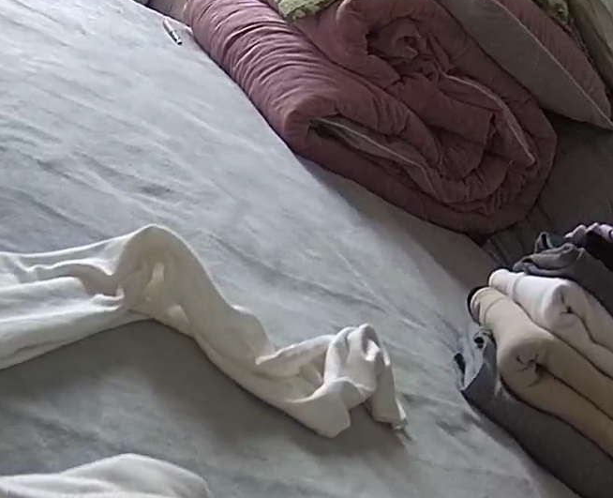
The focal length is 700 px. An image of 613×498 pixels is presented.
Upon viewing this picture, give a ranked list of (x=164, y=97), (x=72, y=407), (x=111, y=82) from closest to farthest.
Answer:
(x=72, y=407)
(x=111, y=82)
(x=164, y=97)

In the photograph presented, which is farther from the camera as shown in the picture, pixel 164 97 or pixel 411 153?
pixel 411 153

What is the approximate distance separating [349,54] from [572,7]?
417mm

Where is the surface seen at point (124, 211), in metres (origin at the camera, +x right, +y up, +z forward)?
(-0.119, 0.026, 0.452)

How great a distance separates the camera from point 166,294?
0.34 m

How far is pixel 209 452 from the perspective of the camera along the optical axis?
0.949 ft

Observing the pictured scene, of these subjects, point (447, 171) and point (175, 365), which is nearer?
point (175, 365)

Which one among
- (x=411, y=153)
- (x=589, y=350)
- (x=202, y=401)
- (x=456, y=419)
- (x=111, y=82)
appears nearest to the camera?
(x=202, y=401)

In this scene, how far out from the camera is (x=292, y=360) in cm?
36.7

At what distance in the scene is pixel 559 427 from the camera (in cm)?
55.4

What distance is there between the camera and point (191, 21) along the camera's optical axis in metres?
1.34

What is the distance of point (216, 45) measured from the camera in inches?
47.98

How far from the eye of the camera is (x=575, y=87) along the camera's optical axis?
110.6cm

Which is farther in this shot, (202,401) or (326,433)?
(326,433)

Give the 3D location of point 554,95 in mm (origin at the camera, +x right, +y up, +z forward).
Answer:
(428, 271, 1134)

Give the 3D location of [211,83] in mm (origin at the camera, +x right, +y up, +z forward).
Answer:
(-136, 251, 1033)

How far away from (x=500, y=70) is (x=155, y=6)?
142.2 centimetres

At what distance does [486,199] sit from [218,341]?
920 mm

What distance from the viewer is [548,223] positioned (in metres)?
1.20

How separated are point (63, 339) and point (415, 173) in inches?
33.76

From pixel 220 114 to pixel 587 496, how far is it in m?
0.62

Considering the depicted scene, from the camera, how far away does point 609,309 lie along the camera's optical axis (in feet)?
1.84

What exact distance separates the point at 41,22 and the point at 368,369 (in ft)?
2.10
